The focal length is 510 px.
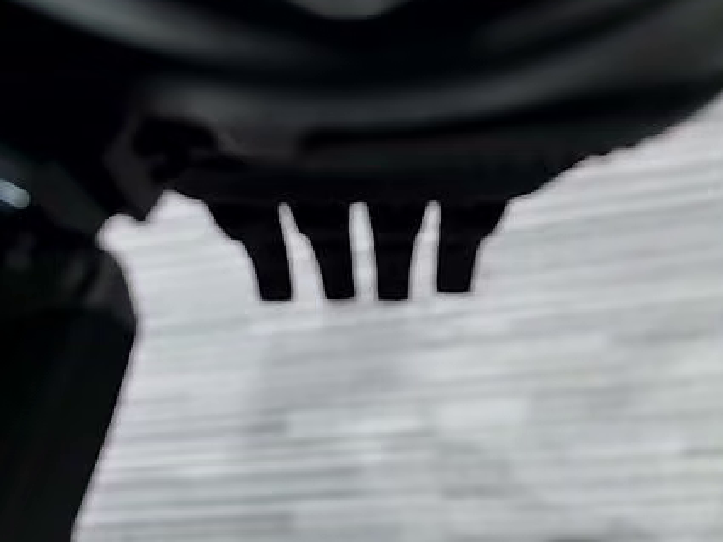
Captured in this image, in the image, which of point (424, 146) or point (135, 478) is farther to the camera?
point (135, 478)

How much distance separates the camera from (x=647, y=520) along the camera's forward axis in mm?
533

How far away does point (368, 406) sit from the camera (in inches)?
24.08

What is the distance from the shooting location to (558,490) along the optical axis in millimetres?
562

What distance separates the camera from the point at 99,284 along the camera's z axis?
0.250 feet

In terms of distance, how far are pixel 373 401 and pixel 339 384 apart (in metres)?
0.049

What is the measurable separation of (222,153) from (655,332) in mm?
634

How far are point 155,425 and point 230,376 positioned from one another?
127mm

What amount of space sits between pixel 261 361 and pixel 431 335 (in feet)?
0.738

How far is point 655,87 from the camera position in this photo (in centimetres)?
6.9

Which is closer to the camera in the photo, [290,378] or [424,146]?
[424,146]

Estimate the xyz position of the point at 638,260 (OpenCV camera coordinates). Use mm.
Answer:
(331, -12, 608)

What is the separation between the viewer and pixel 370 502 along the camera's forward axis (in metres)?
0.583

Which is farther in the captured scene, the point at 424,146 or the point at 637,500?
the point at 637,500

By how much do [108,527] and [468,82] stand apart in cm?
79.6

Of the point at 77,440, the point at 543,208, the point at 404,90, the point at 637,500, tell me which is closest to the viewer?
the point at 404,90

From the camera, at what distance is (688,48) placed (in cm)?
6.7

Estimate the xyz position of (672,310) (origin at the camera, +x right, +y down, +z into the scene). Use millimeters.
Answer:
(362, 46, 585)

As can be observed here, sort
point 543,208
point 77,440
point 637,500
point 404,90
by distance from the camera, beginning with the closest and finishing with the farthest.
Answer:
point 404,90, point 77,440, point 637,500, point 543,208

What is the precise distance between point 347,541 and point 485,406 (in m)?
0.227

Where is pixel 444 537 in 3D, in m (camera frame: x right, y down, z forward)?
(0.093, 0.300, 0.550)

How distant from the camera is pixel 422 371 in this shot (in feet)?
1.985

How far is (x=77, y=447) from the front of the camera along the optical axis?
0.078 metres
